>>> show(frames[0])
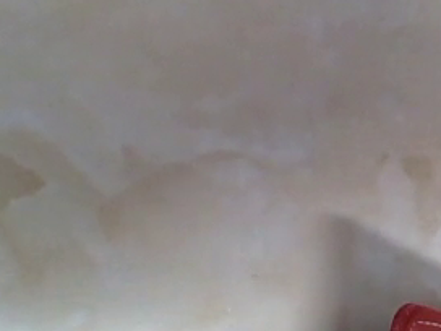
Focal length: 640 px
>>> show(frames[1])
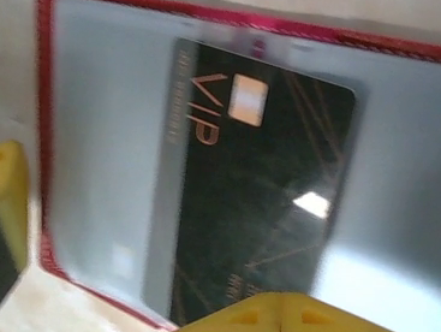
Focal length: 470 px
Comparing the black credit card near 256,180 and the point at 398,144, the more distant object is the black credit card near 256,180.
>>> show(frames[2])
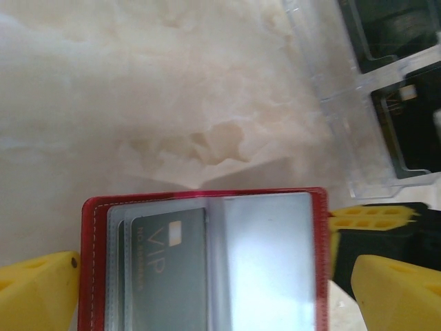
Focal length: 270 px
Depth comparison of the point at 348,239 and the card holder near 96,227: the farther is the point at 348,239.
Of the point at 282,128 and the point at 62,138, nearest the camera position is the point at 62,138.
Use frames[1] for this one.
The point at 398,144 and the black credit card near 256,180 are 4.0 cm apart.
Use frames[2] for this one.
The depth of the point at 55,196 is 12.1 cm.
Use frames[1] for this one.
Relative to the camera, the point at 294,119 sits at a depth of 11.7 cm.
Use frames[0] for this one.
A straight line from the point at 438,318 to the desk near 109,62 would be 10.2 cm long.
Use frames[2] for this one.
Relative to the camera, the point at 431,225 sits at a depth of 14.0 cm.
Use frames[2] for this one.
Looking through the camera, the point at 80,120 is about 12.9 cm away.
